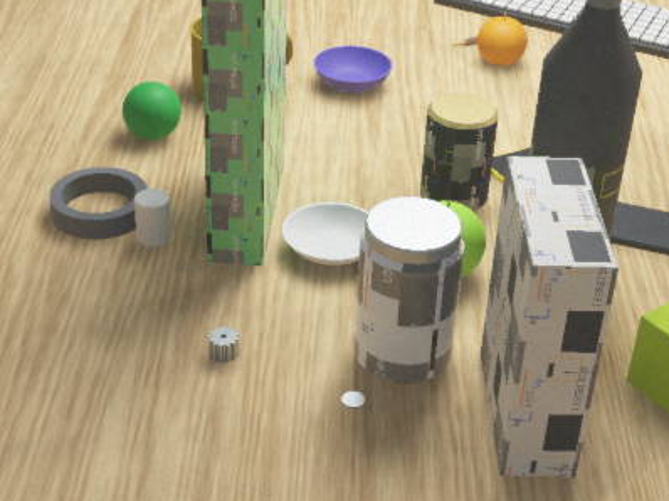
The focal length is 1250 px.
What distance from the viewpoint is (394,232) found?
1035 millimetres

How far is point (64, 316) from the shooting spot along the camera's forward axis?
1158 mm

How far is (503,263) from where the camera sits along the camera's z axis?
101.8 cm

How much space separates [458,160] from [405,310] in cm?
28.2

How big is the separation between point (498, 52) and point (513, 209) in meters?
0.641

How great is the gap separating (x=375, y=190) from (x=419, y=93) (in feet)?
0.767

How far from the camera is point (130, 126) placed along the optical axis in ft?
4.580

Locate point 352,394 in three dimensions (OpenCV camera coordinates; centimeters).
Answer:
(1.5, 12.5, 108.4)

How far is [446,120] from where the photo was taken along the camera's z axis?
1.264m

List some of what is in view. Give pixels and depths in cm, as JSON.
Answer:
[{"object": "keyboard", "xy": [562, 7], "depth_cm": 172.2}, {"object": "bowl", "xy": [353, 68], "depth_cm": 157.2}, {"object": "ball", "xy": [152, 110], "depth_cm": 137.8}]

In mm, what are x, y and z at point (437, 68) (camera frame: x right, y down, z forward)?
(133, -234, 1596)

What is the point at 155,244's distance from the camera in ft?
4.104

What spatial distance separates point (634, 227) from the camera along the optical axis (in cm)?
129.9

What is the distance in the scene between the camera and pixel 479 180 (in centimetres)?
130.2
